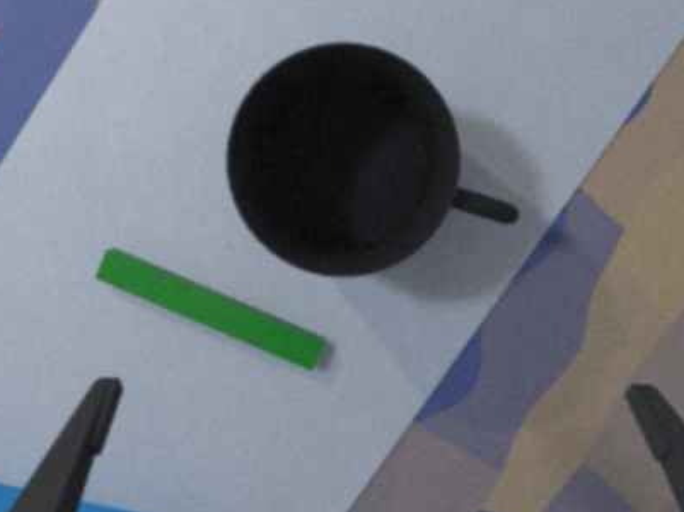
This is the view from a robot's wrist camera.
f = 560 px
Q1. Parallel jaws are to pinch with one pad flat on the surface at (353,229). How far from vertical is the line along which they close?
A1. 0°

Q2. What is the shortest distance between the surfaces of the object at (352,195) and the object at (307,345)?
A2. 5.0 centimetres

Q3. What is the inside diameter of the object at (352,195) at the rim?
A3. 9.7 centimetres

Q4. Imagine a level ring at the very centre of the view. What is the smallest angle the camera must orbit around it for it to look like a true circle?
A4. 8°

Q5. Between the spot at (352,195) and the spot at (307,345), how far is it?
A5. 9.0 centimetres

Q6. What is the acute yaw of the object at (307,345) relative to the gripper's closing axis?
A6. 22°

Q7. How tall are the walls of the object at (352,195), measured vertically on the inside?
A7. 8.6 centimetres

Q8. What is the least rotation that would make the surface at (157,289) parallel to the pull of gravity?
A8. 90°

